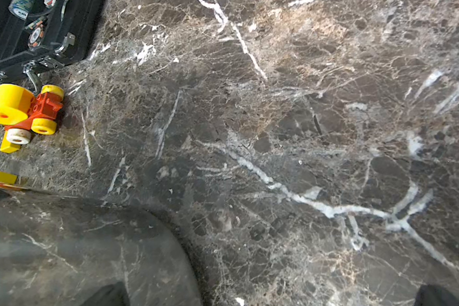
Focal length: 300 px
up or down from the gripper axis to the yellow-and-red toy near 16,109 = down
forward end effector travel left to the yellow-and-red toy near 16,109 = 287 mm
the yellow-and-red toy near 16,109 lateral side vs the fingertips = left
